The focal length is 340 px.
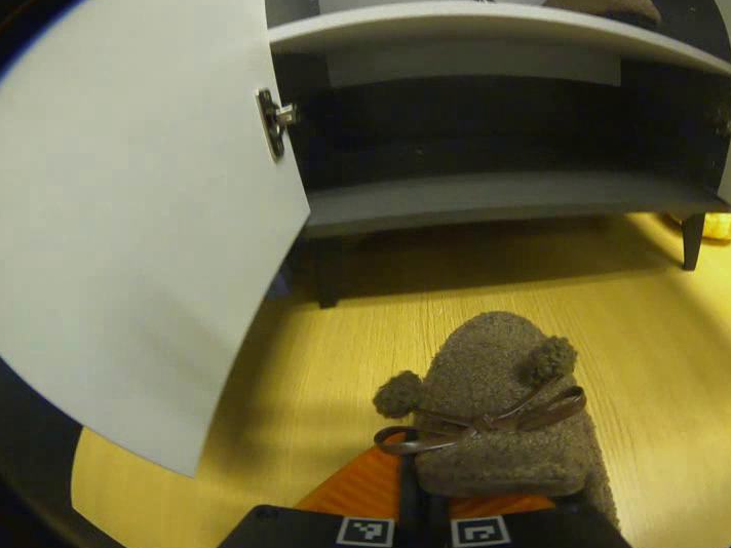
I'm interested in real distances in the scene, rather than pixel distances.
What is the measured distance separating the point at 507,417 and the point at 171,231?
16.3 centimetres

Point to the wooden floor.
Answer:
[691,338]

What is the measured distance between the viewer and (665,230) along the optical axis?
33.1 cm

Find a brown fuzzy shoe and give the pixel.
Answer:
(496,408)

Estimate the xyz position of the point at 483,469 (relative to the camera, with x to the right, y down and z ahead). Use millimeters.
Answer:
(35, 72, 83)

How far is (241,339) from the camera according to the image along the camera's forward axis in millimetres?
175

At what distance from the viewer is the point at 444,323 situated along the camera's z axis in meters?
0.312

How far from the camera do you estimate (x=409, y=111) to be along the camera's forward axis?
0.434m

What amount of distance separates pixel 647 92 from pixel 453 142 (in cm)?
32.4

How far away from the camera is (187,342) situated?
0.437ft

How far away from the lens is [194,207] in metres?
0.145

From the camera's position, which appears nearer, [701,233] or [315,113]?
[701,233]

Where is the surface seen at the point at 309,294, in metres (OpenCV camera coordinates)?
(-0.069, 0.027, 0.397)

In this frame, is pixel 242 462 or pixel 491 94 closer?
pixel 242 462

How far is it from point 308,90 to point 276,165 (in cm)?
21.0

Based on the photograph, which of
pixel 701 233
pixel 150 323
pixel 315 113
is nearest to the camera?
pixel 150 323

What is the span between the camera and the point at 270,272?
21.6cm

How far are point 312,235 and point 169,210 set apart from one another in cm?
16.1

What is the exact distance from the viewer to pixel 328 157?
0.442 m
